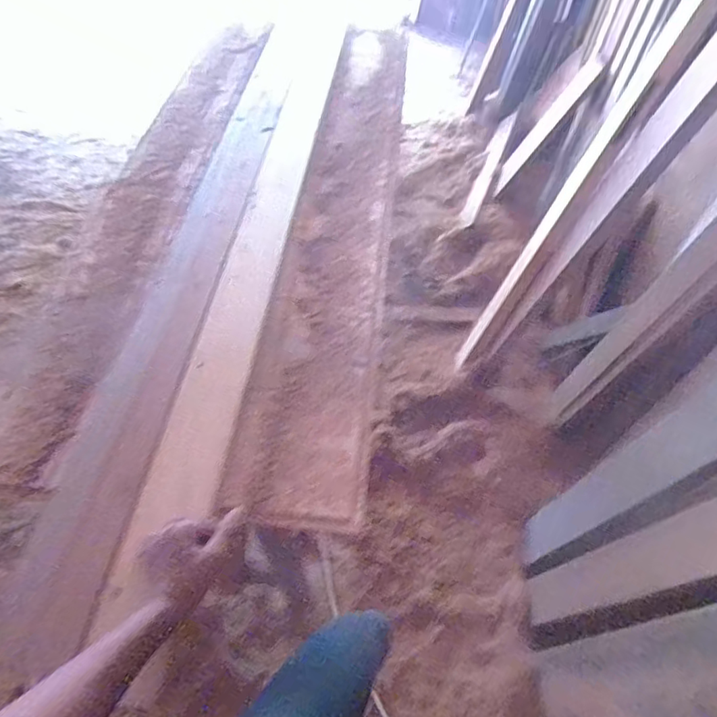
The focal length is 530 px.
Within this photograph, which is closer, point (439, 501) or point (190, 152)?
point (190, 152)

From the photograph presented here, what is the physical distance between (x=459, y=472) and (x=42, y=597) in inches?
40.27

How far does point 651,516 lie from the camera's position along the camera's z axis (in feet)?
2.938

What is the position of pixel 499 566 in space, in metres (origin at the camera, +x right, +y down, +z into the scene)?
(0.338, 0.497, 1.268)

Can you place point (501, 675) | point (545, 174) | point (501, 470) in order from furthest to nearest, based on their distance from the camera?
point (545, 174) > point (501, 470) > point (501, 675)

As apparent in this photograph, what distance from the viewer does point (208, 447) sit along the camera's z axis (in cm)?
72.8

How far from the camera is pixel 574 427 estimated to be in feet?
4.508

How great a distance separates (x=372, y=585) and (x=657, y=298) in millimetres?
930

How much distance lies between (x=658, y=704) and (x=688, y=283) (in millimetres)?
727

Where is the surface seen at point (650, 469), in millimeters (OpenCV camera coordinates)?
(508, 193, 922)

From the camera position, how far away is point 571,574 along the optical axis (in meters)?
1.067

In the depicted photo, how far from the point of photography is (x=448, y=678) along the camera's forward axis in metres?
1.182

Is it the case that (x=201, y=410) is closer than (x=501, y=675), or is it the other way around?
(x=201, y=410)

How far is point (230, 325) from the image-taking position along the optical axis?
0.861 metres

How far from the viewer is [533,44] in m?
1.856

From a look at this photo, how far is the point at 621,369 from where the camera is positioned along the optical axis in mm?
1225

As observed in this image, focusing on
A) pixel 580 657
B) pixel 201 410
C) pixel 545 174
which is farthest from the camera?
pixel 545 174

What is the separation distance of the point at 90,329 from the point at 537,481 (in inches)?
42.04

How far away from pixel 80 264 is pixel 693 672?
1.144 m

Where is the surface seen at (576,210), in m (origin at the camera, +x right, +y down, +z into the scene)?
(0.474, -0.323, 1.154)

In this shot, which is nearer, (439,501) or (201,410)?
(201,410)

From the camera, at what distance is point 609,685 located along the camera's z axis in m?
0.916

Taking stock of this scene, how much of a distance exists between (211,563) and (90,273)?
0.595 meters
